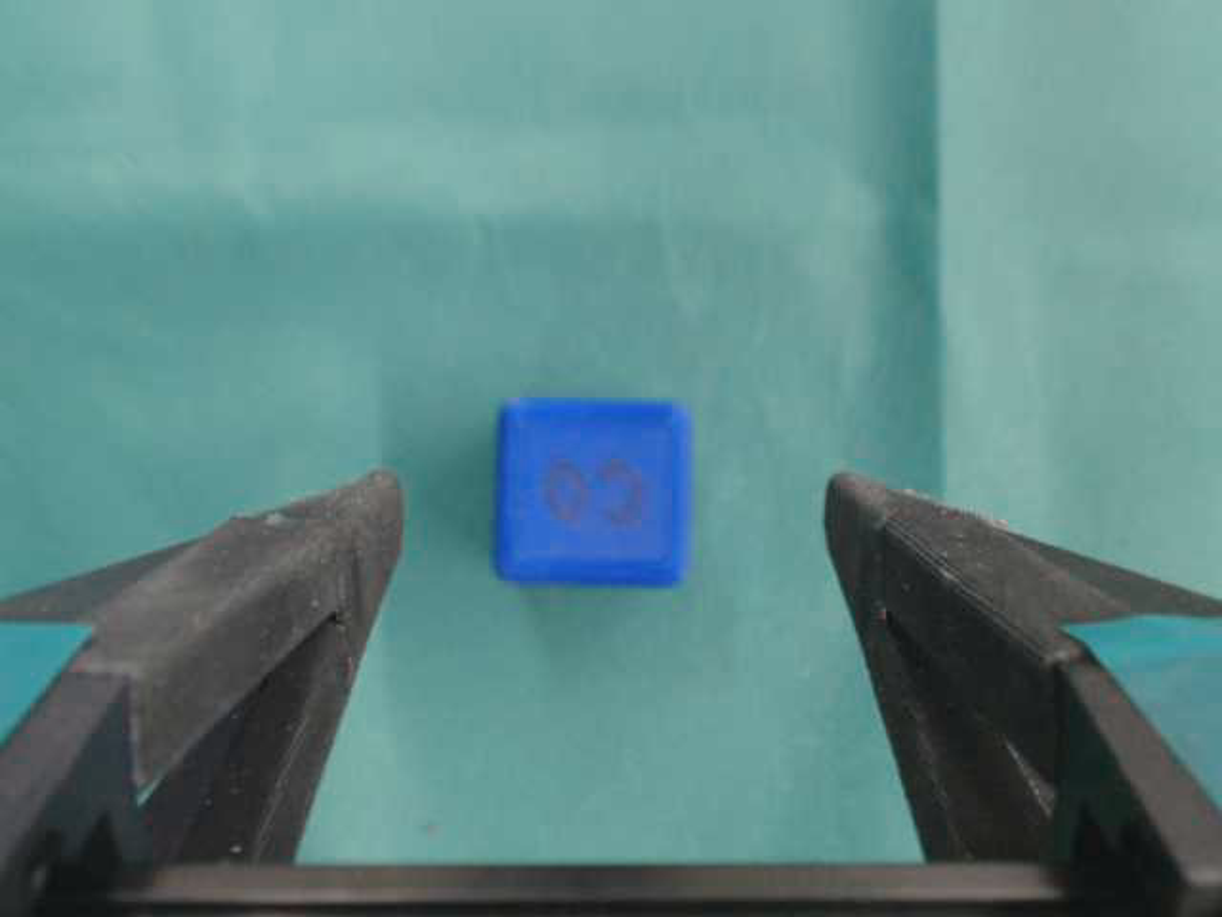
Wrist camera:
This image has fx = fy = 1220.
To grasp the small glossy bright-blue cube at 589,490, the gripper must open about 3.9 cm.
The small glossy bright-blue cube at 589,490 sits 24.5 cm from the camera.
